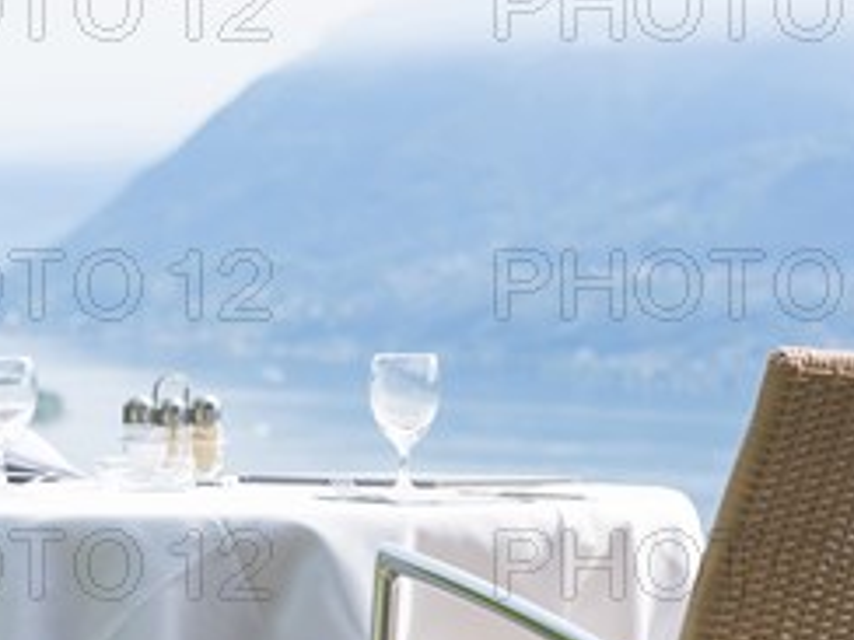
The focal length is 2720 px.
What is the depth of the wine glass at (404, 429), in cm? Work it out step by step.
Opposite edges: (404, 352), (404, 491)
Real size ≈ 14.5 cm
Apparent size = 491 - 352 = 139 px
Distance from the camera = focal length · real size / apparent size = 2720 · 14.5 / 139 = 283.7 cm
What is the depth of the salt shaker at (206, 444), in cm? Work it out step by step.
Opposite edges: (204, 394), (207, 482)
Real size ≈ 9.7 cm
Apparent size = √((207 - 204)² + (482 - 394)²) = 88 px
Distance from the camera = focal length · real size / apparent size = 2720 · 9.7 / 88 = 299.8 cm
